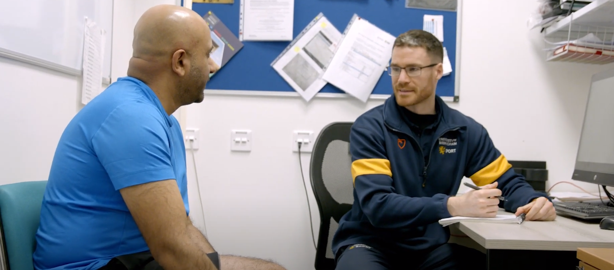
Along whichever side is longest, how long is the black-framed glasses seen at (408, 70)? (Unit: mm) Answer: close to 158mm
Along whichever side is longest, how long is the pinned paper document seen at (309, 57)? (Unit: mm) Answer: close to 306mm
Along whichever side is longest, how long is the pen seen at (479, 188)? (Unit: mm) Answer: close to 127mm
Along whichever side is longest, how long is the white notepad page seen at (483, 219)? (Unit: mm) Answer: close to 207mm
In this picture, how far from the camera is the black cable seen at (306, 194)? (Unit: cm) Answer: The depth is 221.8cm.
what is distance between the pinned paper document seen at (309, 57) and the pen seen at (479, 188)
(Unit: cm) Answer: My estimate is 98.9cm.
